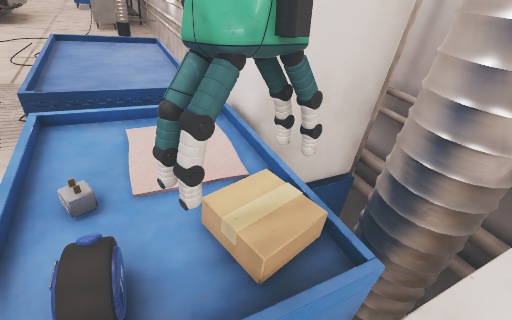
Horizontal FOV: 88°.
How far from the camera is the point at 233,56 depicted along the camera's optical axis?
0.167m

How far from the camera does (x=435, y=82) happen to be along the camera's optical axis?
0.462 meters

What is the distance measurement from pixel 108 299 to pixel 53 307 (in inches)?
1.26

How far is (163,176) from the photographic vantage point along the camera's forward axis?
20.9 cm

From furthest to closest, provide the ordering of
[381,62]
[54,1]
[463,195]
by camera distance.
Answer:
[54,1] → [381,62] → [463,195]

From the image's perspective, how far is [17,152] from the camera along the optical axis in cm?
34.1

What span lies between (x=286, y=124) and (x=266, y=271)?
0.489 ft

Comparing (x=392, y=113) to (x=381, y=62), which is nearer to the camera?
(x=381, y=62)

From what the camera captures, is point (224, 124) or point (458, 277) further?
point (458, 277)

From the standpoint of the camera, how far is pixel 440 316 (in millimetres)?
300

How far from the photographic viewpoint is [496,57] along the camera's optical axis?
376 mm

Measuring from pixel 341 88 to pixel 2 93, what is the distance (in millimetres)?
3270

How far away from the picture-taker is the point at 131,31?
5.711 meters

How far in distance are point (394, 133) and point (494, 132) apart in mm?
708

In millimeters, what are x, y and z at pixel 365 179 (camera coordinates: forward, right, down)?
(1255, 519, 92)

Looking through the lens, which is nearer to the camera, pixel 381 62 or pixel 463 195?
pixel 463 195

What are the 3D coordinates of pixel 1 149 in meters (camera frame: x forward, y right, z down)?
(1.803, -1.733, -0.072)

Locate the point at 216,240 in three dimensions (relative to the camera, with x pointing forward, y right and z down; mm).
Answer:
(291, -43, 88)

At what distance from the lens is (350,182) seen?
75.1 centimetres

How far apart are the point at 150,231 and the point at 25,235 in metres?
0.119

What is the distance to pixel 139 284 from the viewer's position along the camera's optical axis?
240mm

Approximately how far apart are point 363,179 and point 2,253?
1.266 m

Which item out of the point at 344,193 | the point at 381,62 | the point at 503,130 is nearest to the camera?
the point at 503,130
